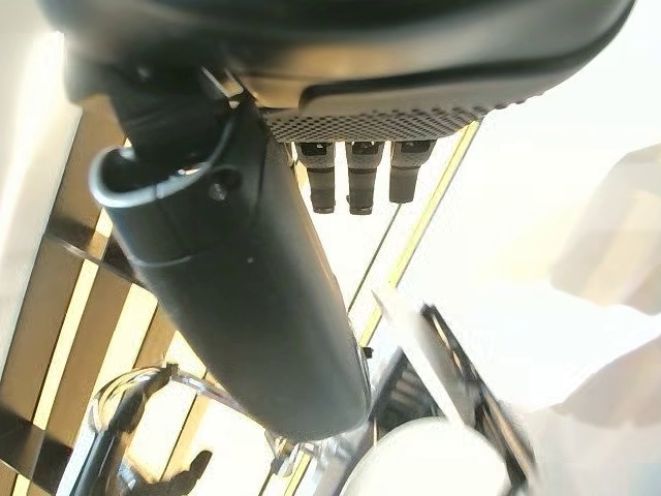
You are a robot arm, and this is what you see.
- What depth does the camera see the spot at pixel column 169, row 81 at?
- 4.6 centimeters, roughly.
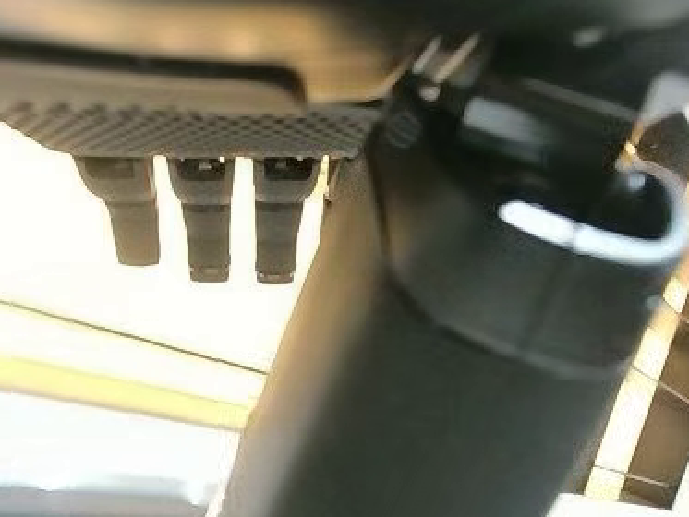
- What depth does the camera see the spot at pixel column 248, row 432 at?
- 7.6 centimeters, roughly.
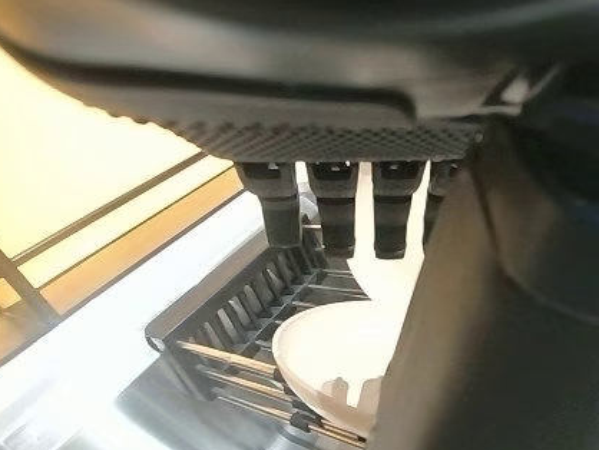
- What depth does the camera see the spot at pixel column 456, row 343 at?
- 6.0 centimeters, roughly.
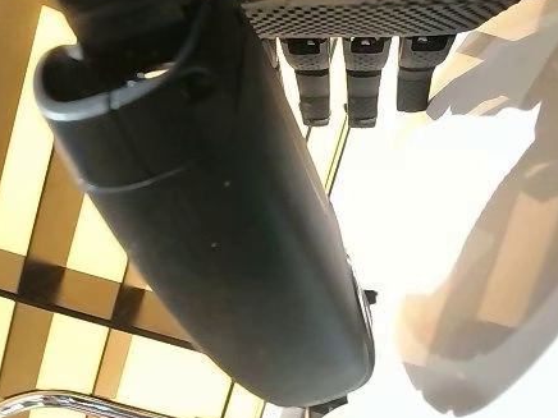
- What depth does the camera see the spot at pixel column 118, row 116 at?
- 4.8 centimeters, roughly.
